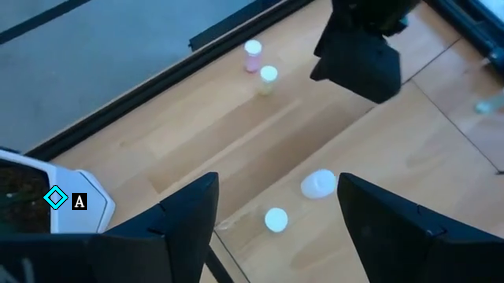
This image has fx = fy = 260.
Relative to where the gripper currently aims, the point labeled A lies 21.3 cm to the left and 8.4 cm down.
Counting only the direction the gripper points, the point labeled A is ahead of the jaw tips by 12.5 cm.
